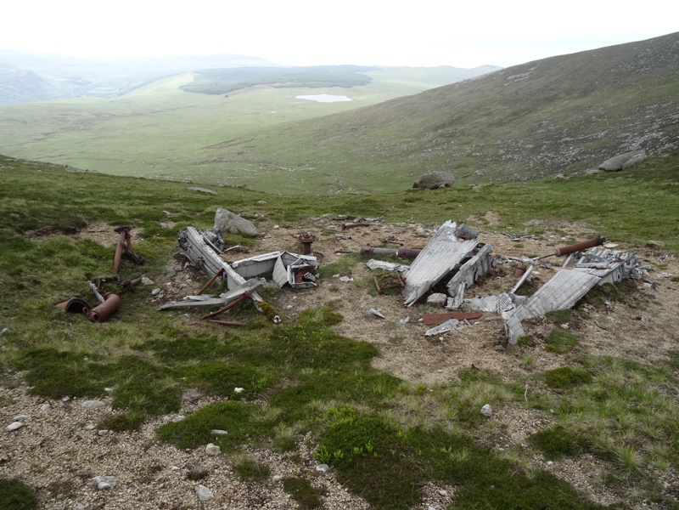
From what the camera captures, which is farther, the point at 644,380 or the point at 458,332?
the point at 458,332

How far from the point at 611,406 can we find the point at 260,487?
794 centimetres

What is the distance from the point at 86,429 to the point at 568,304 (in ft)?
48.3

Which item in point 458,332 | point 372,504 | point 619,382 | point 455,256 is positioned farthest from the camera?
point 455,256

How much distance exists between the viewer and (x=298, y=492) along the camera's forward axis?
22.9 feet

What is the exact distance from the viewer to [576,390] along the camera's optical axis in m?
9.91

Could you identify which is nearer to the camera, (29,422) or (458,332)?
(29,422)

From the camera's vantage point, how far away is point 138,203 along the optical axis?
32.6 meters

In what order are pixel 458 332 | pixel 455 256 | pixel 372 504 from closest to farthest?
1. pixel 372 504
2. pixel 458 332
3. pixel 455 256

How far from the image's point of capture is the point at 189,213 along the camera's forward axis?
3106cm

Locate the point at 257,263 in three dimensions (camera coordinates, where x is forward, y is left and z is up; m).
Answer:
(17.59, 3.66, -0.40)

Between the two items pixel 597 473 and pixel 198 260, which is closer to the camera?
pixel 597 473

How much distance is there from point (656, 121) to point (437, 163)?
31.5m

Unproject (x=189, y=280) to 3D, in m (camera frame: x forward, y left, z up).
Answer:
(17.59, 6.69, -1.12)

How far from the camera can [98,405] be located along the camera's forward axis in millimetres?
8969

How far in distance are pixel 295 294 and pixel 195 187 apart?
121 ft

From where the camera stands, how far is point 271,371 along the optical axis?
36.3ft

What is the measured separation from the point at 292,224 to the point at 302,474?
21587 millimetres

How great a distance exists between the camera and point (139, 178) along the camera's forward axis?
173 feet

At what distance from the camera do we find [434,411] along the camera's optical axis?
9.15 meters

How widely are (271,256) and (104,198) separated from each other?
2234 cm

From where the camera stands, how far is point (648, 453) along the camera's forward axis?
773 cm

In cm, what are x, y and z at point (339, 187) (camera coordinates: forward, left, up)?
(6431, -7, 1102)
